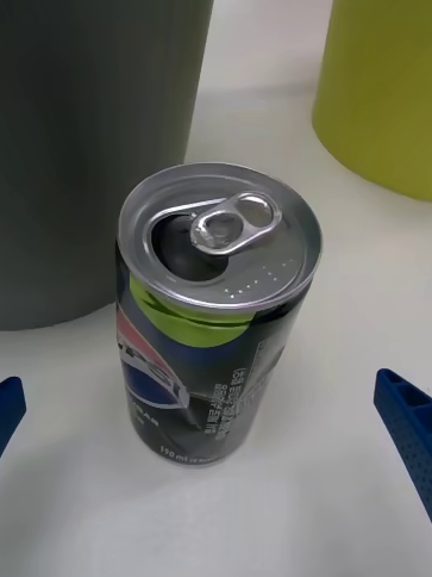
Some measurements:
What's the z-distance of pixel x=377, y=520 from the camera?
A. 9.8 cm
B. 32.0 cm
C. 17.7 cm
C
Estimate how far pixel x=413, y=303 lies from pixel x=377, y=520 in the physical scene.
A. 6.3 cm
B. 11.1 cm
B
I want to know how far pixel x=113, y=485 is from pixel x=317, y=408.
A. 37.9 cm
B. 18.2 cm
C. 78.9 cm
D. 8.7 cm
D
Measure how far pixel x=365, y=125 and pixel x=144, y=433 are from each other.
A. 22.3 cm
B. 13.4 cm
A
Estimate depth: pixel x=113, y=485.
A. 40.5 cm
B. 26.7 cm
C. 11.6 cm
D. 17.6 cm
D
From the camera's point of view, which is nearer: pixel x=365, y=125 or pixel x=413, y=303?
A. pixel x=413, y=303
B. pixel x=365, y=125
A
